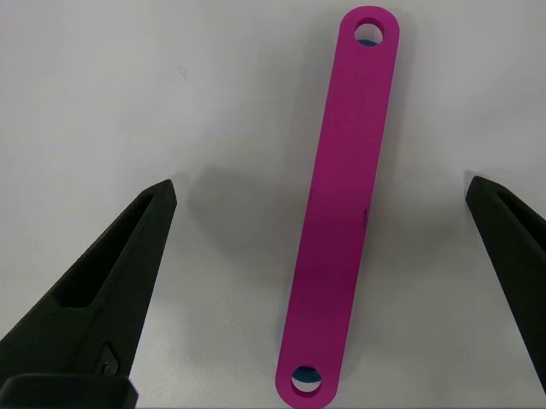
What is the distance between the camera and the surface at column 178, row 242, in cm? 14.2 cm
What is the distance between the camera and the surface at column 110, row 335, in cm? 8.3 cm
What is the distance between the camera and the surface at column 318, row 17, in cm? 14.4 cm
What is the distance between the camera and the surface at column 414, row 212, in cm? 13.4 cm
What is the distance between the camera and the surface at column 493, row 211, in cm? 10.7 cm
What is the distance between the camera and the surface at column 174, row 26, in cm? 15.0 cm
